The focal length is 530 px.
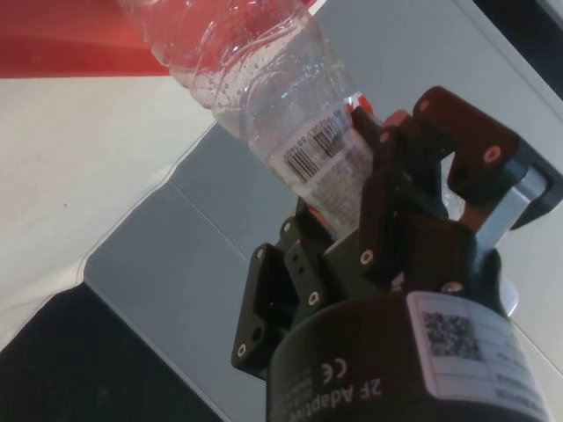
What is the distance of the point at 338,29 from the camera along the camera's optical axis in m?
1.217

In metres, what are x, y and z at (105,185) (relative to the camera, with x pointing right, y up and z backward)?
(-0.176, 0.034, -0.532)

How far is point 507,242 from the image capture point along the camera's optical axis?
1270mm

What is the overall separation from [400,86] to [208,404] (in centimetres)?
101.4

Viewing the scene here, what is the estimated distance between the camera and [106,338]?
1432mm

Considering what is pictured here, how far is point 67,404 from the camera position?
4.044 ft

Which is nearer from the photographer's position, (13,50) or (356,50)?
(13,50)

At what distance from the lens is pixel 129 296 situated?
1.515 meters

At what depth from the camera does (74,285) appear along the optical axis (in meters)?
0.796

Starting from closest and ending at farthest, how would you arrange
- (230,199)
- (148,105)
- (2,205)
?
(2,205) → (148,105) → (230,199)

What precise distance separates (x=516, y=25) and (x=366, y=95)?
58.5cm

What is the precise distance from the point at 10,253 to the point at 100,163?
111 mm

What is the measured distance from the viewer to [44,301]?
2.663 feet

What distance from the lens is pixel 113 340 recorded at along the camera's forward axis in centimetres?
144.6

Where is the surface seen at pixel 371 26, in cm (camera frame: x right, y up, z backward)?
(19.7, 43.2, -120.0)

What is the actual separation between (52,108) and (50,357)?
113.2 centimetres

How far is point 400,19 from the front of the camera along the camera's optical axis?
1.183 meters

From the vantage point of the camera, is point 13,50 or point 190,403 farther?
point 190,403

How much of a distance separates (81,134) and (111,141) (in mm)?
64

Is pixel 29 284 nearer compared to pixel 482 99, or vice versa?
pixel 29 284

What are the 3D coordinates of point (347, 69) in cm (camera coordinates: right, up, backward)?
(14.8, 34.8, -123.1)

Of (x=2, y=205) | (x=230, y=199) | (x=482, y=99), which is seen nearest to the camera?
(x=2, y=205)

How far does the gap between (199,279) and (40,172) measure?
1110mm
